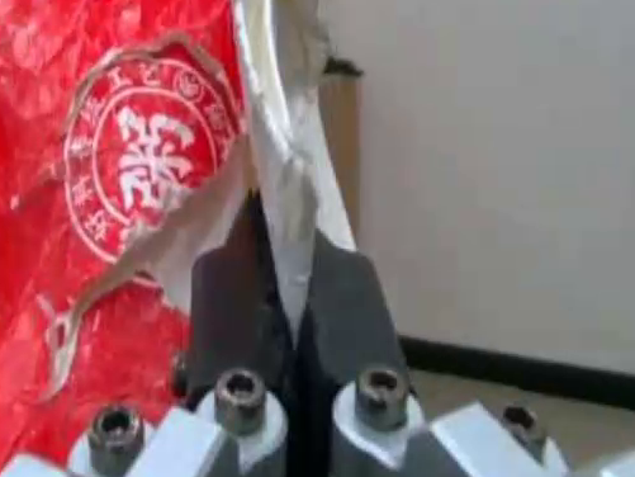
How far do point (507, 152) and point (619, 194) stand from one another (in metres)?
0.182

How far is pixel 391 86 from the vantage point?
3.950 ft

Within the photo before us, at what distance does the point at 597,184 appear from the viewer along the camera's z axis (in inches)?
44.75

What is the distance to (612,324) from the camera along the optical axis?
1.172m

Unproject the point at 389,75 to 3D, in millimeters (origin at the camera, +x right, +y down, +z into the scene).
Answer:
(131, -230, 1200)

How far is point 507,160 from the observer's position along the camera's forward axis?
46.08 inches

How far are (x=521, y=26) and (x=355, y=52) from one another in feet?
0.944

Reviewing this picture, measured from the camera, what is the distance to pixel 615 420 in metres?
1.159

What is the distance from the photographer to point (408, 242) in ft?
4.096

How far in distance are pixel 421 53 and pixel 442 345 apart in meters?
0.425

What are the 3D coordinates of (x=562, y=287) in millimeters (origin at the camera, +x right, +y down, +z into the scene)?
(429, 66, 1183)

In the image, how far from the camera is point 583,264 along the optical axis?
1.166 metres

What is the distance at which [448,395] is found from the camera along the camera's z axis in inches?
46.92

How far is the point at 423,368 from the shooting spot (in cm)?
126.9

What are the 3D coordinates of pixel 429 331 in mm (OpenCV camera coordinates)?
(214, 139, 1268)
